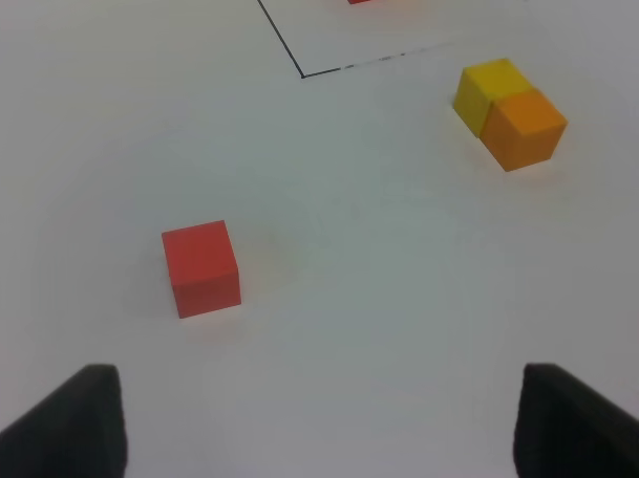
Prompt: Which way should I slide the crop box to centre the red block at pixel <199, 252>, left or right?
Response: left

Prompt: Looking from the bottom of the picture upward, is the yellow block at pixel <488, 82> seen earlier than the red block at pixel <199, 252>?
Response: no

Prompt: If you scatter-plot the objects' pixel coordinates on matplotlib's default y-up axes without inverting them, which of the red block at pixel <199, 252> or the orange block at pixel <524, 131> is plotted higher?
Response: the red block

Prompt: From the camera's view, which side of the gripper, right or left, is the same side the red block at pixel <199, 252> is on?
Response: left

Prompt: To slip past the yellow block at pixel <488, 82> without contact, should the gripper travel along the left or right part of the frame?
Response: left

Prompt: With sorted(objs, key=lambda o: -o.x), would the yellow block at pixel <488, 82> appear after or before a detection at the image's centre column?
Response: before

